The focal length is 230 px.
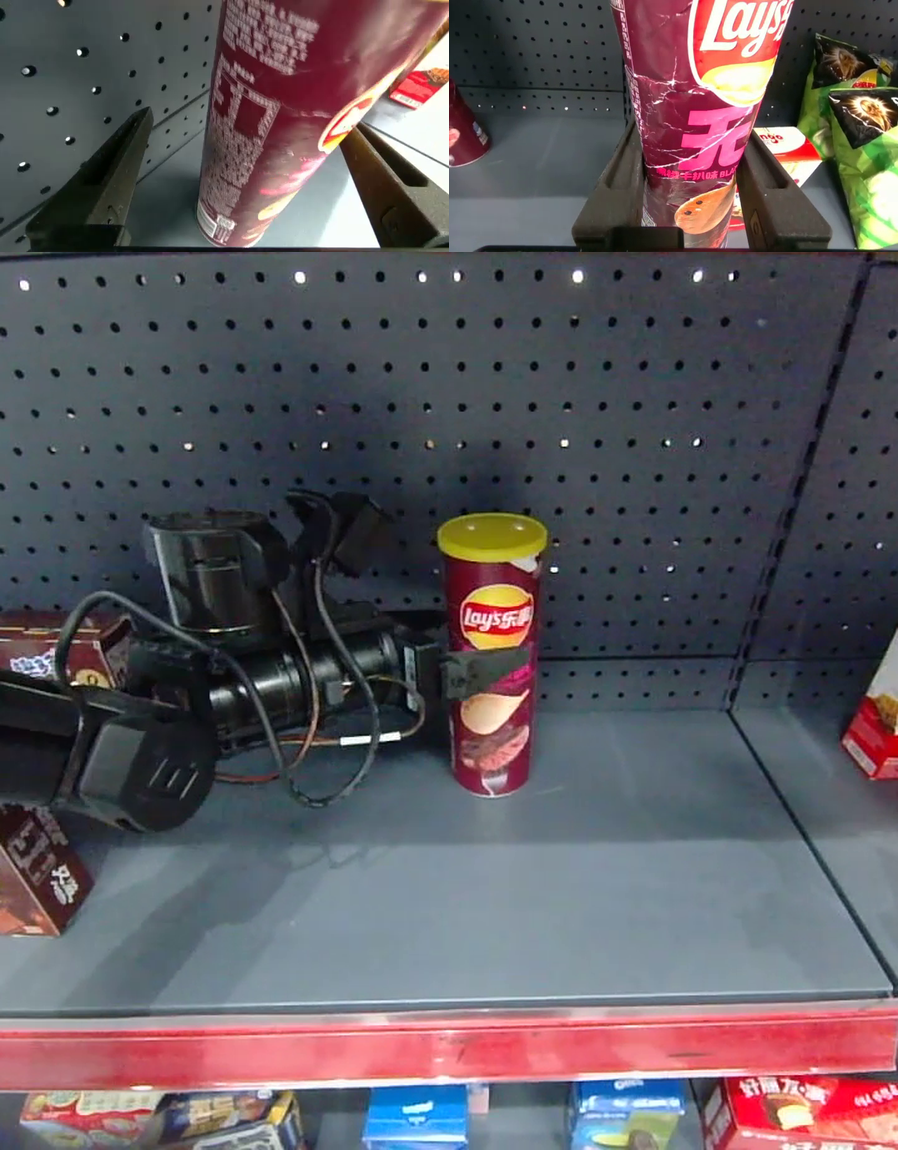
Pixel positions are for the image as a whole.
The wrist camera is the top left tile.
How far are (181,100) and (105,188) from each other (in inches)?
5.69

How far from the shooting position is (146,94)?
0.171 meters

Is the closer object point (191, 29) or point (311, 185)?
point (191, 29)

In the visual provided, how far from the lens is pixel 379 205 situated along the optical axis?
8.7 centimetres

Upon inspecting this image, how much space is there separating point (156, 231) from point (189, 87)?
0.403ft

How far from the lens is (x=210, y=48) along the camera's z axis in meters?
0.204

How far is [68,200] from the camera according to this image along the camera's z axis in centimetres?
7.0

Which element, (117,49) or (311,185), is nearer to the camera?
(117,49)

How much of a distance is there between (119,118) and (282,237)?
148mm

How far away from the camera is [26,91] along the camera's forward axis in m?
0.106

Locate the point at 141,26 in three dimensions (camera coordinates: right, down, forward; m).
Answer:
(-0.049, -0.062, 0.138)

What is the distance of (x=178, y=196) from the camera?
0.649ft

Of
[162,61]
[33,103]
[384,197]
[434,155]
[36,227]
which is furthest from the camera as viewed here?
[434,155]

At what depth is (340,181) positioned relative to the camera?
219mm

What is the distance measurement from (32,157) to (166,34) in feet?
0.349

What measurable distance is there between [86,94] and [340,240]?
207 mm

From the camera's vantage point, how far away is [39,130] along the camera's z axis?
120mm

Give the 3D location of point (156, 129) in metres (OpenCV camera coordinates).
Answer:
(-0.058, -0.001, 0.201)

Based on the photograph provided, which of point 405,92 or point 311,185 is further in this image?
point 405,92

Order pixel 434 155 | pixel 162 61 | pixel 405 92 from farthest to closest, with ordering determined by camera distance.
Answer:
pixel 405 92, pixel 434 155, pixel 162 61

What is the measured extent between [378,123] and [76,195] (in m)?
0.327

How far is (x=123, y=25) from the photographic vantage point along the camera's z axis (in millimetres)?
128

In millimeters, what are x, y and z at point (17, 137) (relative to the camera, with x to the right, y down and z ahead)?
(-101, 3, 113)
